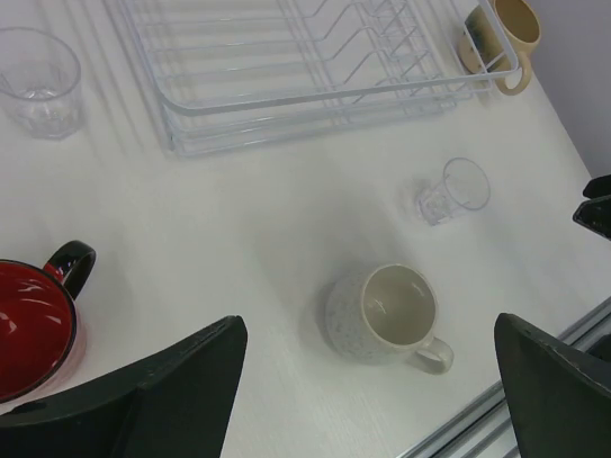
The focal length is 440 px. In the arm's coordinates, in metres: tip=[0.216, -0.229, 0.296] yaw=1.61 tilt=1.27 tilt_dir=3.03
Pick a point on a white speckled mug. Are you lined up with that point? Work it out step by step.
White speckled mug: pixel (380, 311)
Spot straight below the gripper: (234, 393)
Offset right in the image ≈ 0.129 m
Offset up in the image ≈ 0.084 m
Image right, in the arm's axes = (cos(yaw), sin(yaw)) = (cos(1.61), sin(1.61)) = (-0.039, 0.999)
Image up, in the arm's axes = (-sin(yaw), cos(yaw)) = (-0.999, -0.039)
Move = offset right × image right + offset up × image up = 0.129 × (-0.039, 0.999) + 0.084 × (-0.999, -0.039) = (-0.089, 0.126) m
New position = tip + move = (0.216, -0.229) + (-0.089, 0.126) = (0.127, -0.103) m
Length of the move = √((-0.089)² + 0.126²) = 0.154 m
Lined up (within 0.02 m)? 0.154 ≥ 0.02, so no
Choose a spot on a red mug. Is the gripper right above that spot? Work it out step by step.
Red mug: pixel (41, 328)
Spot straight below the gripper: (234, 393)
Offset right in the image ≈ -0.154 m
Offset up in the image ≈ 0.043 m
Image right, in the arm's axes = (cos(yaw), sin(yaw)) = (cos(1.61), sin(1.61)) = (-0.039, 0.999)
Image up, in the arm's axes = (-sin(yaw), cos(yaw)) = (-0.999, -0.039)
Move = offset right × image right + offset up × image up = -0.154 × (-0.039, 0.999) + 0.043 × (-0.999, -0.039) = (-0.037, -0.156) m
New position = tip + move = (0.216, -0.229) + (-0.037, -0.156) = (0.179, -0.385) m
Length of the move = √((-0.037)² + (-0.156)²) = 0.160 m
Lined up (within 0.02 m)? 0.160 ≥ 0.02, so no
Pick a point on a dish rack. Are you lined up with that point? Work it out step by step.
Dish rack: pixel (243, 71)
Spot straight below the gripper: (234, 393)
Offset right in the image ≈ -0.031 m, after correcting for the viewing angle (in raw pixels, the point is right of the landing spot)
Offset up in the image ≈ 0.340 m
Image right, in the arm's axes = (cos(yaw), sin(yaw)) = (cos(1.61), sin(1.61)) = (-0.039, 0.999)
Image up, in the arm's axes = (-sin(yaw), cos(yaw)) = (-0.999, -0.039)
Move = offset right × image right + offset up × image up = -0.031 × (-0.039, 0.999) + 0.340 × (-0.999, -0.039) = (-0.338, -0.044) m
New position = tip + move = (0.216, -0.229) + (-0.338, -0.044) = (-0.122, -0.273) m
Length of the move = √((-0.338)² + (-0.044)²) = 0.341 m
Lined up (within 0.02 m)? 0.341 ≥ 0.02, so no
